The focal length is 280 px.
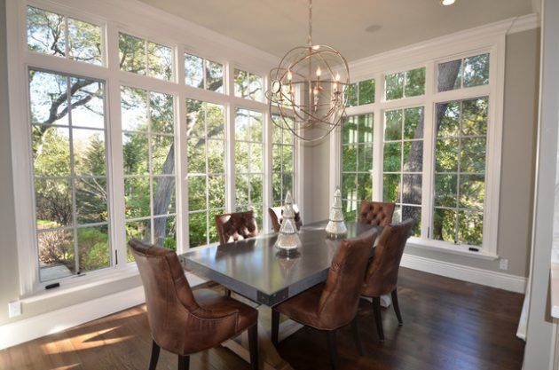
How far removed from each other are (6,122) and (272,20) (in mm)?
2671

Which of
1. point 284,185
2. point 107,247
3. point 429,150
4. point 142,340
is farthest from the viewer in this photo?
point 284,185

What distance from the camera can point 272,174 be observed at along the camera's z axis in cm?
444

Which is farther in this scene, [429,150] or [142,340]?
[429,150]

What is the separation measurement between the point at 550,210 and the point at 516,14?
272 centimetres

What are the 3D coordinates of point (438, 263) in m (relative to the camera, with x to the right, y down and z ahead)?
(2.16, 1.07, 3.74)

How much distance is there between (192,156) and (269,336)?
7.44 ft

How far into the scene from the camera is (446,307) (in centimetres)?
283

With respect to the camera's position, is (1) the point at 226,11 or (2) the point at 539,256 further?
(1) the point at 226,11

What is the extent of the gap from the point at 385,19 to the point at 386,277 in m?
2.77

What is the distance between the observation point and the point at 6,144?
2186 millimetres

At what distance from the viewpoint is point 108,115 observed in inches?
107

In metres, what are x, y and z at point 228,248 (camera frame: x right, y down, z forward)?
(-0.43, 0.53, 2.30)

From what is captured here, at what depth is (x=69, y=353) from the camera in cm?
213

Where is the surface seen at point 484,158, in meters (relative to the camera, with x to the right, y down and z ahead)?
(2.56, -0.33, 3.44)

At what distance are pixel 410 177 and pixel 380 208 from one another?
0.99 meters

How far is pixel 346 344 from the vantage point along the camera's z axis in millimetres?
2244

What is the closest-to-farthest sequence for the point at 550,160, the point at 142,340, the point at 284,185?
the point at 550,160
the point at 142,340
the point at 284,185

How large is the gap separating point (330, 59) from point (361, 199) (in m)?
2.32

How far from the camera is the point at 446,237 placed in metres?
3.75

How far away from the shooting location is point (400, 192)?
4.14m

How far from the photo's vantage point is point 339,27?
130 inches
